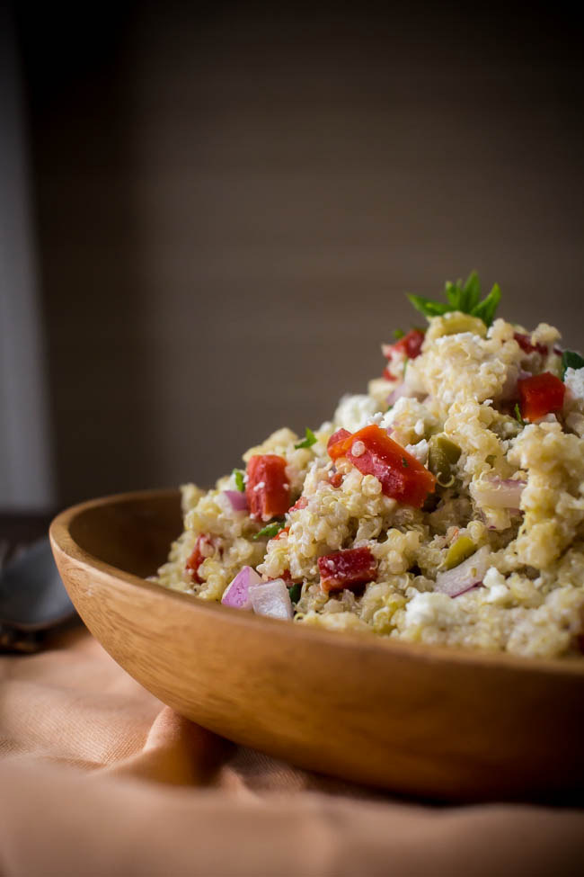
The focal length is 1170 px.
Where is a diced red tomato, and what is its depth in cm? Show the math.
Position in the image: (384, 463)
Endpoints: (336, 432), (432, 492)
Apparent size = √((432 - 336)² + (492 - 432)²) = 113 px
Physical size ≈ 2.2 cm
Depth = focal length × physical size / apparent size = 1170 × 2.2 / 113 = 22.8 cm
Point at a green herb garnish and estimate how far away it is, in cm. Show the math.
Position in the image: (461, 300)
Endpoints: (411, 303), (499, 298)
Apparent size = √((499 - 411)² + (303 - 298)²) = 88 px
Physical size ≈ 2.1 cm
Depth = focal length × physical size / apparent size = 1170 × 2.1 / 88 = 27.9 cm
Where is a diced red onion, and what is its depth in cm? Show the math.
Position in the image: (464, 574)
Endpoints: (438, 592), (490, 555)
Apparent size = √((490 - 438)² + (592 - 555)²) = 64 px
Physical size ≈ 1.1 cm
Depth = focal length × physical size / apparent size = 1170 × 1.1 / 64 = 20.1 cm
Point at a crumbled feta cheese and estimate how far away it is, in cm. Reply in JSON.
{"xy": [429, 609], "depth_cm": 19.8}
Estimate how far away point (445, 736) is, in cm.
18.0
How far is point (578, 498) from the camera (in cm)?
21.1
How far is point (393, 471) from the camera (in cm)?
22.4
